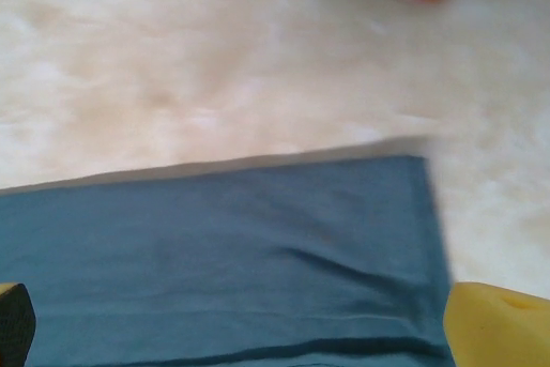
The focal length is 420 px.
(1) Are my fingertips within 10 inches of the blue cloth at pixel (285, 280)?
A. No B. Yes
Solution: B
